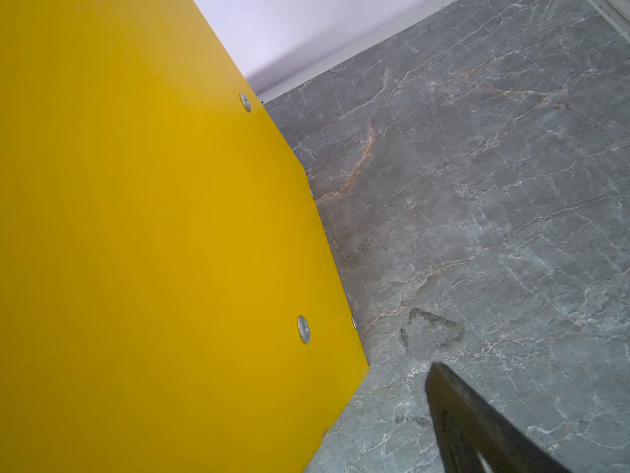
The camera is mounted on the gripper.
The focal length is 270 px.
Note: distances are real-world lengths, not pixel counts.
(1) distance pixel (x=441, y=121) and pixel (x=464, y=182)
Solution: roughly 64 millimetres
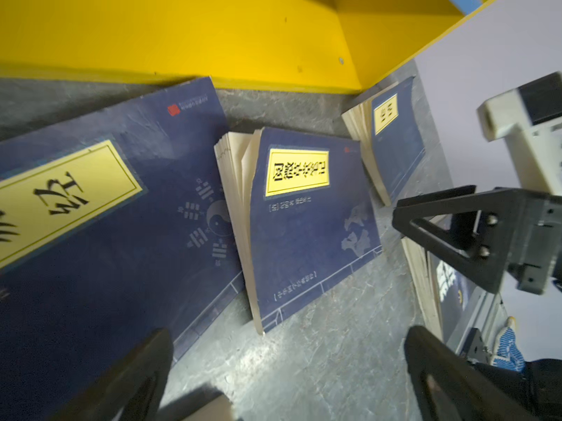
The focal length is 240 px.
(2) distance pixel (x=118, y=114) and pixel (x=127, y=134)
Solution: roughly 11 millimetres
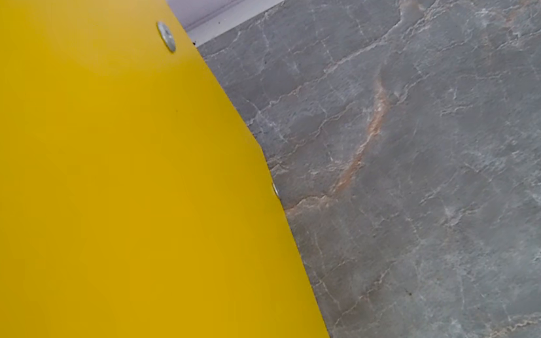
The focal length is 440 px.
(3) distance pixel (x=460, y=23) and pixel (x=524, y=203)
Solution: roughly 117 millimetres
